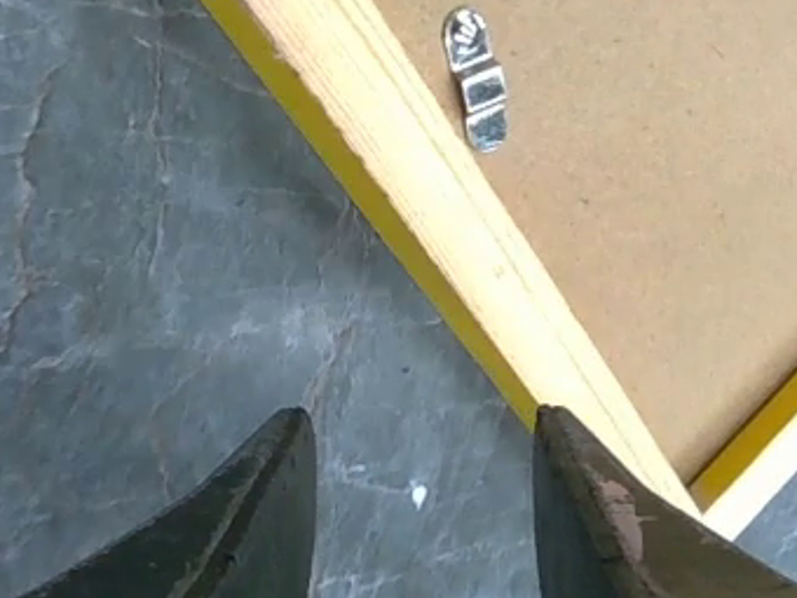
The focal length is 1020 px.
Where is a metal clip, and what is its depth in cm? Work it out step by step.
Position in the image: (477, 76)
Edge pixels: (460, 8), (495, 149)
Size in pixels = sqrt((495 - 460)^2 + (149 - 8)^2) = 145 px
True size: about 2.4 cm
Depth = focal length * true size / size in pixels = 1020 * 2.4 / 145 = 16.9 cm
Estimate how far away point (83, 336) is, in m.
0.15
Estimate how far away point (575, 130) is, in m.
0.18
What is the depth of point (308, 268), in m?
0.17
